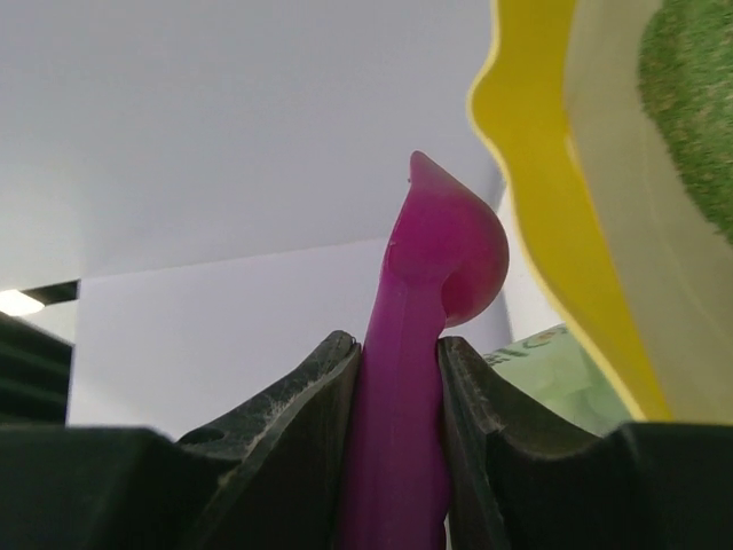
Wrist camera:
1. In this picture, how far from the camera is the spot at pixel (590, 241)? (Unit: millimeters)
Approximately 332 mm
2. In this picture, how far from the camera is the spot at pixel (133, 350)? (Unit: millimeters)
Approximately 1072 mm
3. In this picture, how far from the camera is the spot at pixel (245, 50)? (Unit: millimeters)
Approximately 630 mm
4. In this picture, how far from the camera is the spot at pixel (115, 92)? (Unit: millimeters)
Approximately 673 mm
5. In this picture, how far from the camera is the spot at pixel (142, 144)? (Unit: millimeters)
Approximately 775 mm
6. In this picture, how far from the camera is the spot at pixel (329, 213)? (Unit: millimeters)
Approximately 1020 mm
